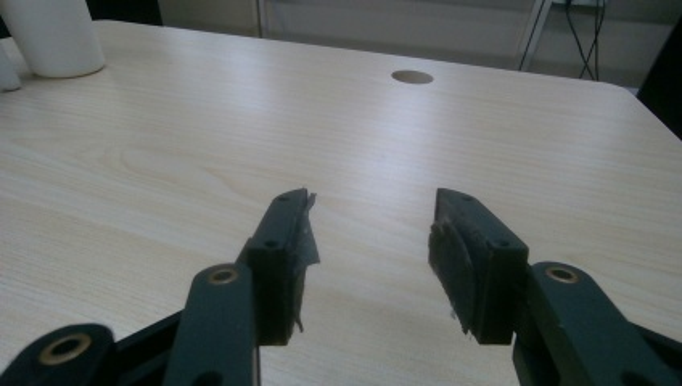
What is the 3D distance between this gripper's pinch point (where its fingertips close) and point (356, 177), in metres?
0.132

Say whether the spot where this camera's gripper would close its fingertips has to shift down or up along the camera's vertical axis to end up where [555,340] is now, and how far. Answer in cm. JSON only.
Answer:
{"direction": "down", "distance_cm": 1.7}

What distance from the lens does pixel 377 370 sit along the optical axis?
0.138 meters

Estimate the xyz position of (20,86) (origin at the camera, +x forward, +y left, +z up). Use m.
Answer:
(0.339, 0.312, 0.104)

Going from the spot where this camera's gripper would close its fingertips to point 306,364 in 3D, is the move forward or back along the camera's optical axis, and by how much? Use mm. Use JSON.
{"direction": "forward", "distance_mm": 26}

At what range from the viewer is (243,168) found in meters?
0.248

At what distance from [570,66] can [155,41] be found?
1550 mm

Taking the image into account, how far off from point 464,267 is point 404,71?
1.279ft

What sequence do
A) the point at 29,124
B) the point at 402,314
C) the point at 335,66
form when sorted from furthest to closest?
the point at 335,66 > the point at 29,124 > the point at 402,314

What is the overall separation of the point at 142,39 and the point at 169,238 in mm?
440

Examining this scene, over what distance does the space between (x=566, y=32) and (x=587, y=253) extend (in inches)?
60.36

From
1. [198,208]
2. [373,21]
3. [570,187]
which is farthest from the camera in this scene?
[373,21]

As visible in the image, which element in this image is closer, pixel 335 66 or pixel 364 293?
pixel 364 293

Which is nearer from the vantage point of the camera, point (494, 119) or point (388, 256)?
point (388, 256)

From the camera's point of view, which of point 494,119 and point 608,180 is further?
point 494,119

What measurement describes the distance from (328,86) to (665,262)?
1.018 feet

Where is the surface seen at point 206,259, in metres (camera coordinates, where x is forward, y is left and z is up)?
(0.180, 0.069, -0.035)

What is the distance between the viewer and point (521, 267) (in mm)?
71

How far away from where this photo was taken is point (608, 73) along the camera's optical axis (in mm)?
1400

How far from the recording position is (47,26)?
33.5 centimetres

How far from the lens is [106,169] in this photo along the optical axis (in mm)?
239

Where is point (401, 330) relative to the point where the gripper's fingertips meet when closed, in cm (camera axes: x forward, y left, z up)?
(4.0, -1.8, -5.4)

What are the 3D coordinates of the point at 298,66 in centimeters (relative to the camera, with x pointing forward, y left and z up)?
(42.9, 5.2, 15.5)

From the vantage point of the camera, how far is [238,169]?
9.66 inches

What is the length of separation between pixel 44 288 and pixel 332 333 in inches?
5.37

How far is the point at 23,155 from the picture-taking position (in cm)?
25.0

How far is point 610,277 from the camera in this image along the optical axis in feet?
0.589
